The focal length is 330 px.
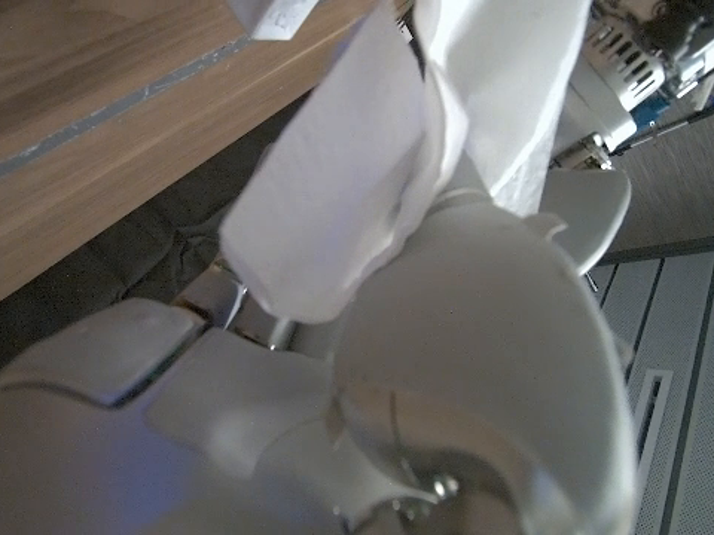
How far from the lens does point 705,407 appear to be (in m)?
1.250

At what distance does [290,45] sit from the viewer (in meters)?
0.414

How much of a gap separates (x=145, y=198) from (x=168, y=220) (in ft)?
0.143

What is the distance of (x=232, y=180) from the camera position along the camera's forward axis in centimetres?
53.7

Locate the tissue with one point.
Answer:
(369, 193)

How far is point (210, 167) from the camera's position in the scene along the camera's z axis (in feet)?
1.707

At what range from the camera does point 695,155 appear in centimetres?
150.1

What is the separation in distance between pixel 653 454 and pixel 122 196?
1695mm

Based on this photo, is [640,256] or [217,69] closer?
[217,69]

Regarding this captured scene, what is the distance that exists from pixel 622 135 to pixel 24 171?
1.230 feet

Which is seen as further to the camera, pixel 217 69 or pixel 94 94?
pixel 217 69

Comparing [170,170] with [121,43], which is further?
[170,170]

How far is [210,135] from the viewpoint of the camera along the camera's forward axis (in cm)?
44.7

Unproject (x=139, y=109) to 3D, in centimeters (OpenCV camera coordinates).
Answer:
(-18.6, -12.4, 27.2)

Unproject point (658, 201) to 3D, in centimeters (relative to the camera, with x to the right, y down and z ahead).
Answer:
(137.9, -27.8, 165.1)

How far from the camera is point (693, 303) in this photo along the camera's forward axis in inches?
59.64

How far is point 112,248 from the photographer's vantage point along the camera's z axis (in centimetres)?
44.2

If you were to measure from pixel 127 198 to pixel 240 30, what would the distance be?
24.7 cm
